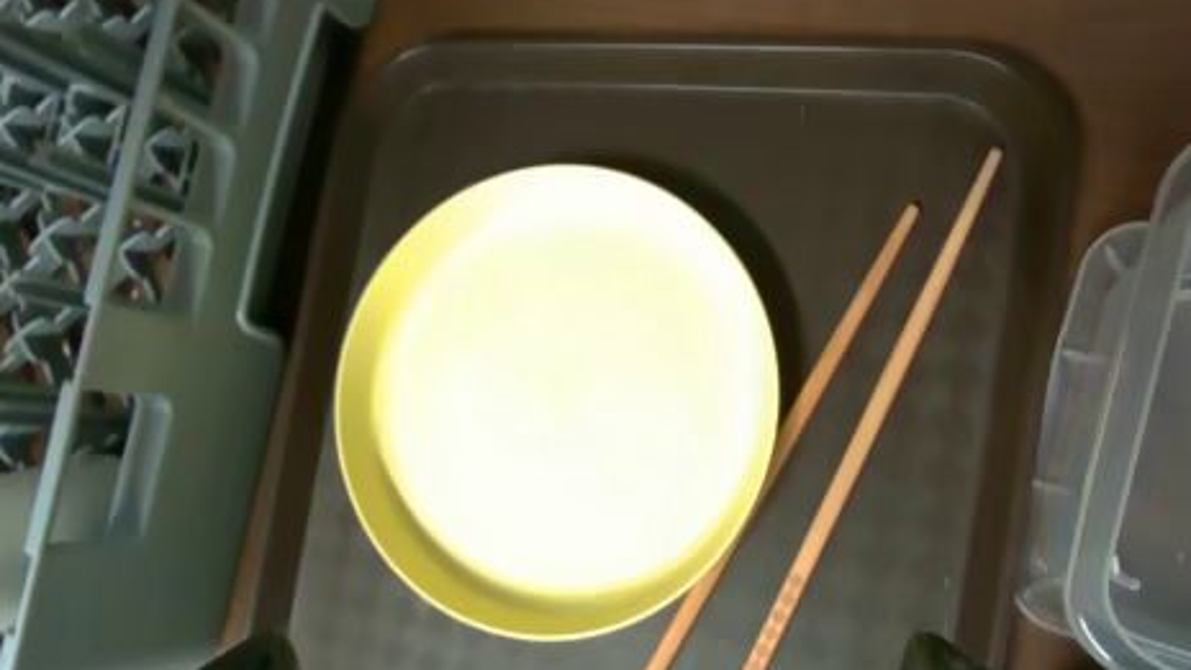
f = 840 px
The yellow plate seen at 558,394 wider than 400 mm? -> Nope.
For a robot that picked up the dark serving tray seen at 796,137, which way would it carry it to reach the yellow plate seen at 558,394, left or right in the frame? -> Left.
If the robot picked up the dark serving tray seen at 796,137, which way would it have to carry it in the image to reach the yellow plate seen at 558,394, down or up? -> Down.
